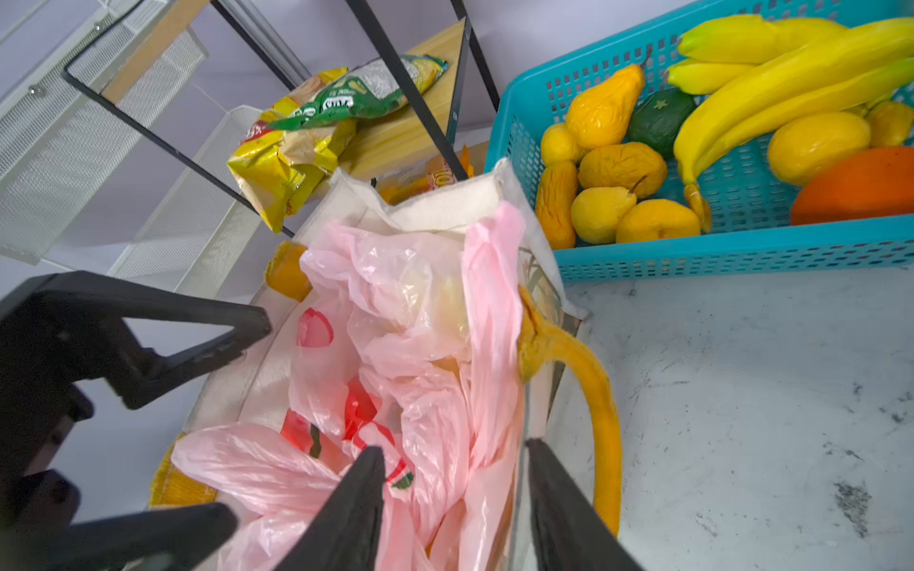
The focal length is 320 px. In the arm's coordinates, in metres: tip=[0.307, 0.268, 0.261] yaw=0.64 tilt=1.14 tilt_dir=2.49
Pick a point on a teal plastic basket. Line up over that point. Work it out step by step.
Teal plastic basket: at (750, 242)
Where the gripper would land: (594, 491)
Error right in the image ≈ 0.141 m
Error up in the image ≈ 0.118 m
Image right, in the arm's axes = (cos(yaw), sin(yaw)) = (cos(0.64), sin(0.64)) = (0.802, 0.597)
Image up, in the arm's axes = (-sin(yaw), cos(yaw)) = (-0.597, 0.802)
Move = error right × image right + error up × image up = 0.141 × (0.802, 0.597) + 0.118 × (-0.597, 0.802) = (0.043, 0.179) m
Goal = tip + move = (0.307, 0.268) + (0.043, 0.179) = (0.350, 0.447) m
Distance to move = √(0.043² + 0.179²) = 0.184 m
Lined up already (within 0.02 m)? 0.184 ≥ 0.02, so no
